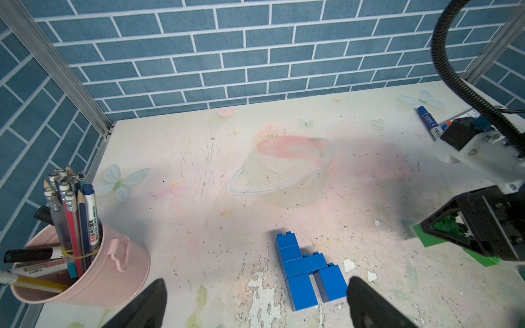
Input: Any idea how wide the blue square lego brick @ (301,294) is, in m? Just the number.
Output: 0.04
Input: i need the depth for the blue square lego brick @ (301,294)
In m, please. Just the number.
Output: 0.26
